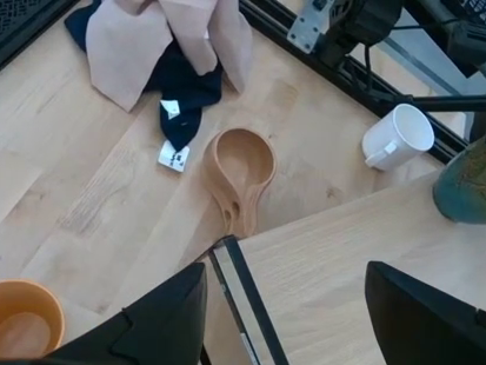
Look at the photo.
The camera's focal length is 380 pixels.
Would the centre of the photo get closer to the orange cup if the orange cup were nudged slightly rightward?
yes
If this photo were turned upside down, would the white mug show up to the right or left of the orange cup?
left
